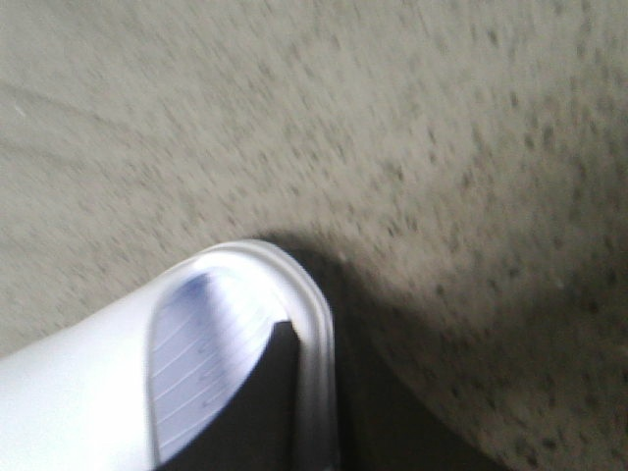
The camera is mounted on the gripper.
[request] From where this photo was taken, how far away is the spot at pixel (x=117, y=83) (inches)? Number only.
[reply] 9.9
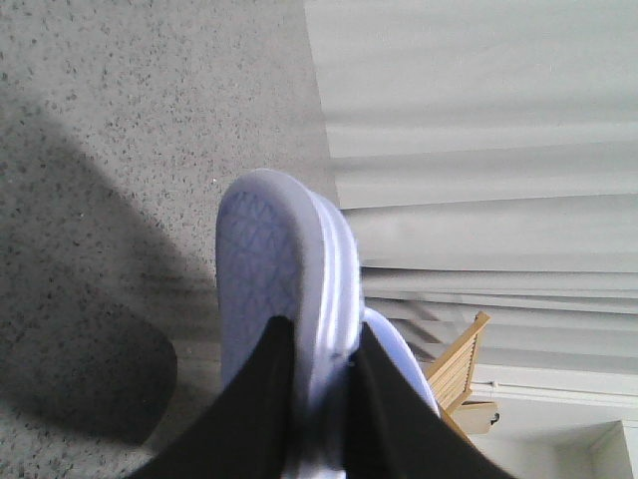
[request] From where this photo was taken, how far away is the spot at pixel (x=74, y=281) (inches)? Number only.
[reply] 7.9
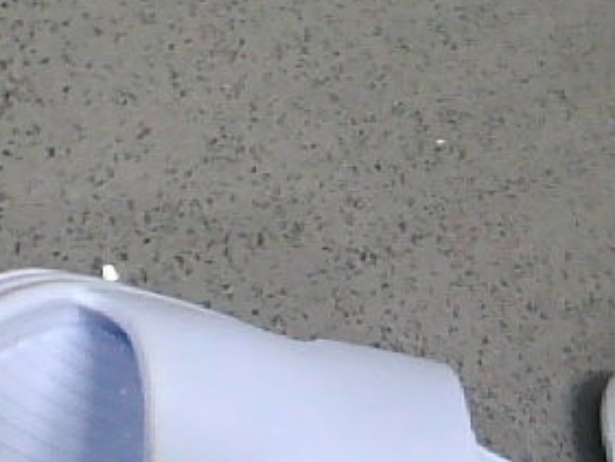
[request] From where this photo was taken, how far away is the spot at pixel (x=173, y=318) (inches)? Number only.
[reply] 8.8
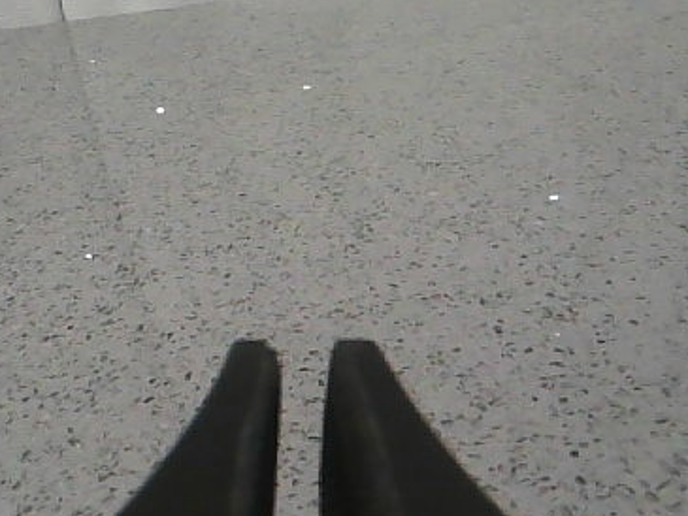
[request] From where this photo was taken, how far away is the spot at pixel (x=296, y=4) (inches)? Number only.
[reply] 22.6
